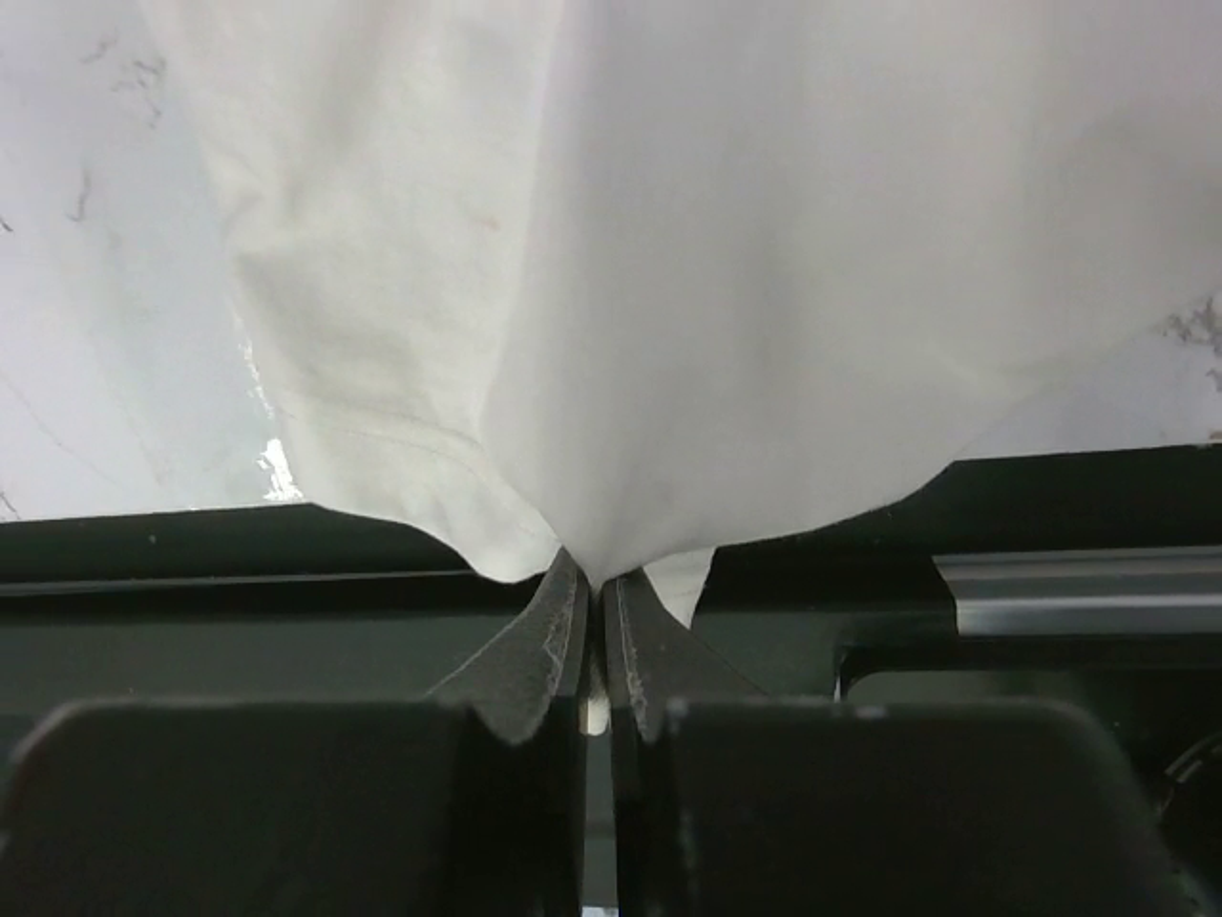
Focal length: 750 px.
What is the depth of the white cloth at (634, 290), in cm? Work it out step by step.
Real size ≈ 18.9 cm
Opposite edges: (235, 290), (1203, 290)
Size in pixels = 1203 − 235 = 968 px
Distance = focal length × real size / size in pixels = 750 × 18.9 / 968 = 14.6 cm
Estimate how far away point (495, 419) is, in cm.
16.5
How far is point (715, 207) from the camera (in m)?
0.144
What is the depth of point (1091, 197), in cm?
13.2
